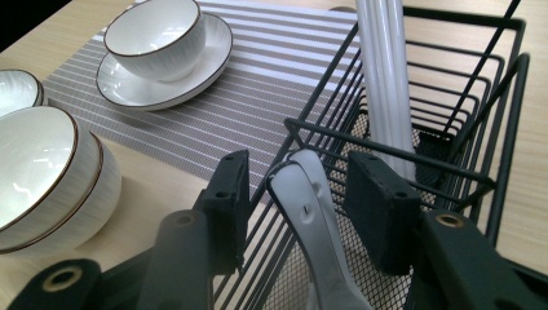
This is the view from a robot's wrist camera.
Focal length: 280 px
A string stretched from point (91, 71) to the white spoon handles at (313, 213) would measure 17.7 in.
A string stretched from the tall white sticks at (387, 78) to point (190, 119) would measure 9.2 in.
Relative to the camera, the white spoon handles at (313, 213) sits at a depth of 4.2 in.
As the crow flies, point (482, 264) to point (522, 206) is 9.0 in.
